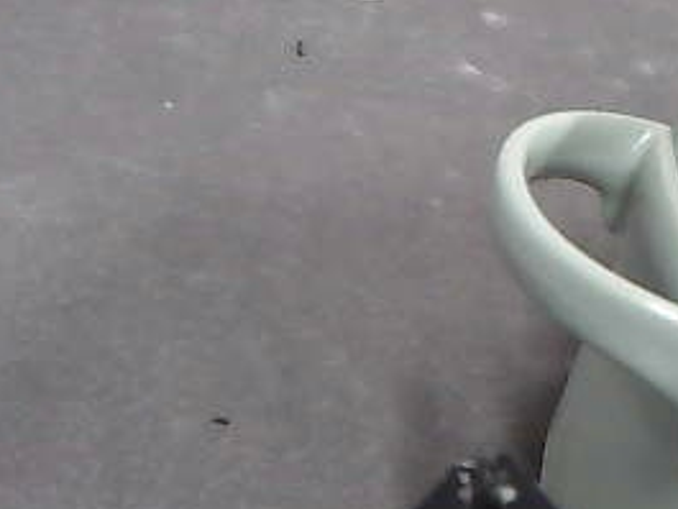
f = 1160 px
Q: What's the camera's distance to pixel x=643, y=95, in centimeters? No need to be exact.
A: ~54 cm
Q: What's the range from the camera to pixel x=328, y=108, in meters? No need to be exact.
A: ~0.47 m
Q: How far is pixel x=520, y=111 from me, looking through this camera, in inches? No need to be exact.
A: ~20 in
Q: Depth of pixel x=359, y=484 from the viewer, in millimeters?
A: ~302 mm
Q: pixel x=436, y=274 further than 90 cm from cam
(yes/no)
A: no
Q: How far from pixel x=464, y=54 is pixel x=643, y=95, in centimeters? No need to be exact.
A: ~9 cm
